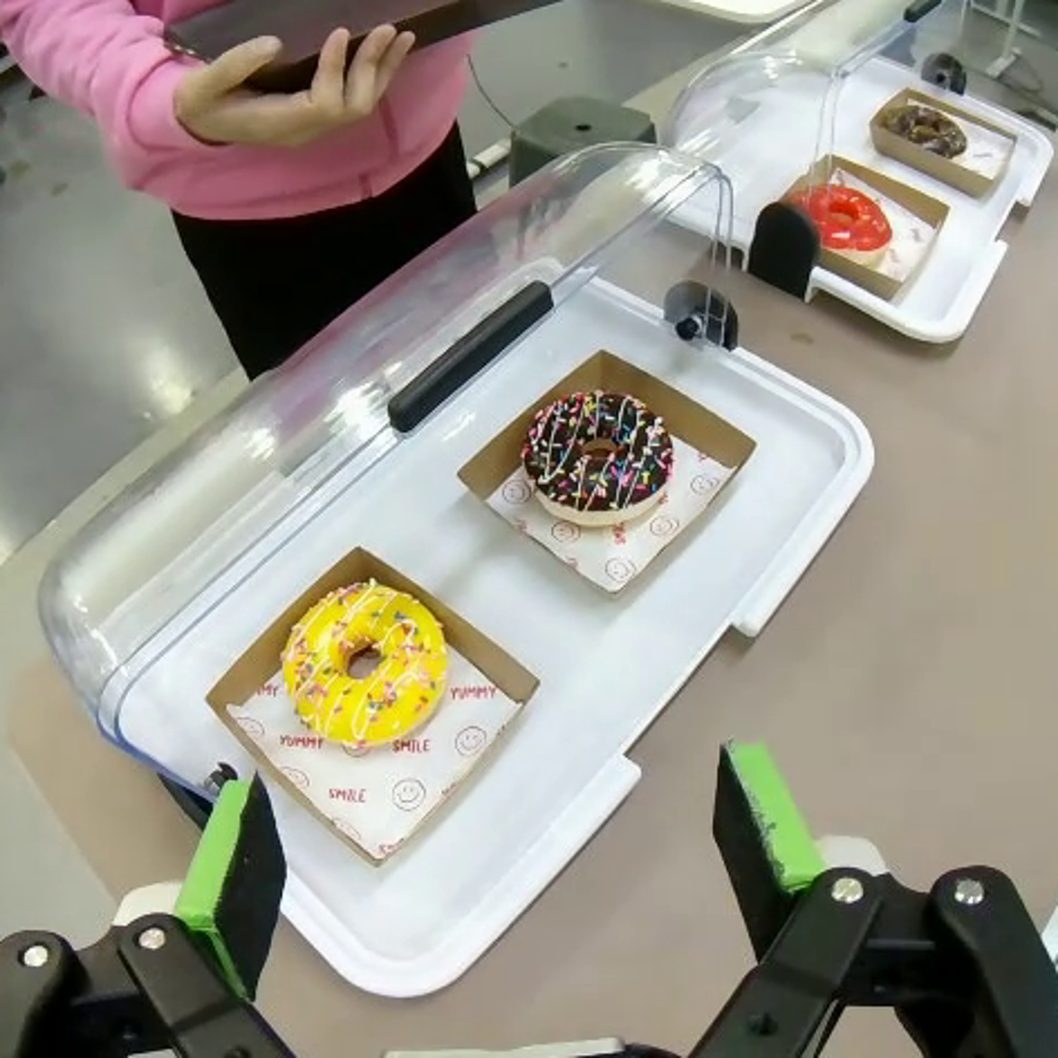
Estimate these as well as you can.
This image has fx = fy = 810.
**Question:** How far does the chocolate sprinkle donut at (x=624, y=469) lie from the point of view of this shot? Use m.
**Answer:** That's 0.477 m.

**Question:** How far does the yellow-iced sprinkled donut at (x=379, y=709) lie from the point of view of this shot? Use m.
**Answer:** That's 0.421 m.

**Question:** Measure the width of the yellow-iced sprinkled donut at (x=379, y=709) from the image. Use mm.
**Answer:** 91 mm wide.

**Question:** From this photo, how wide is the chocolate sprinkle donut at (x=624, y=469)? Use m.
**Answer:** Looks like 0.091 m.

